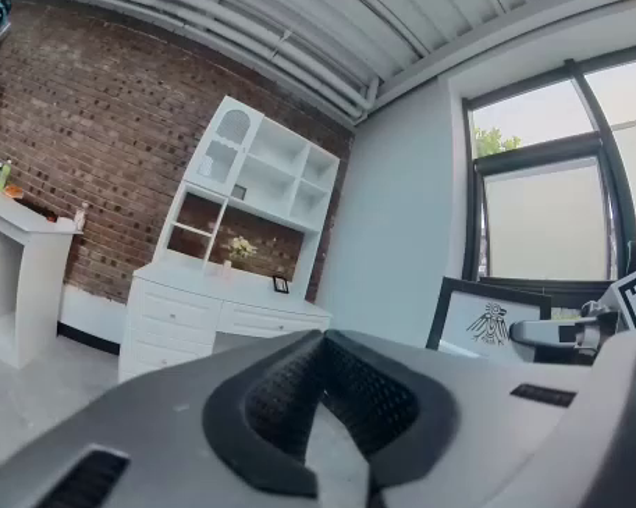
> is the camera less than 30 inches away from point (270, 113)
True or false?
false
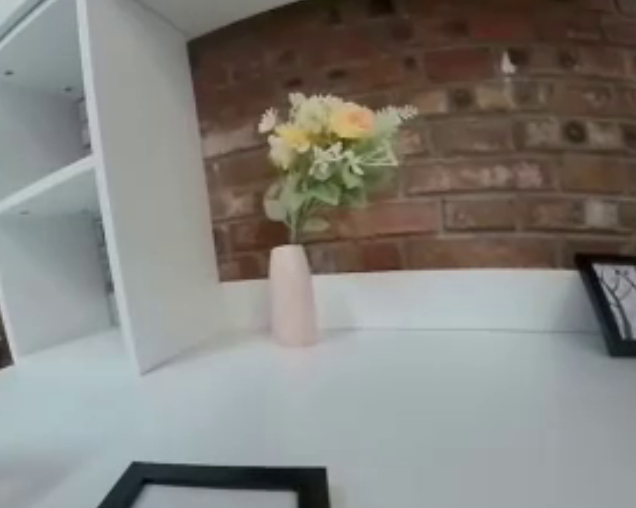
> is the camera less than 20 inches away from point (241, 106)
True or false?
false
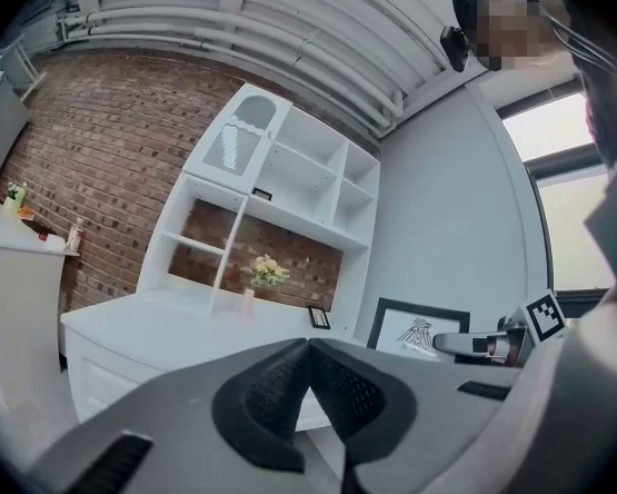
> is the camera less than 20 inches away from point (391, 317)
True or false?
true
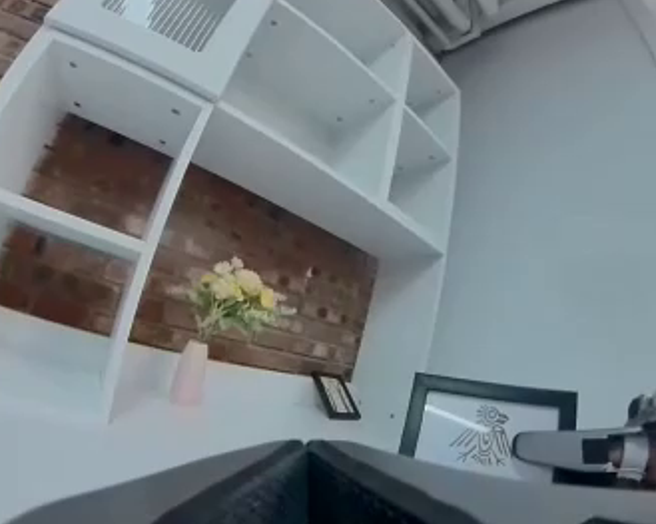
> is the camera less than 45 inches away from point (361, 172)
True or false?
true
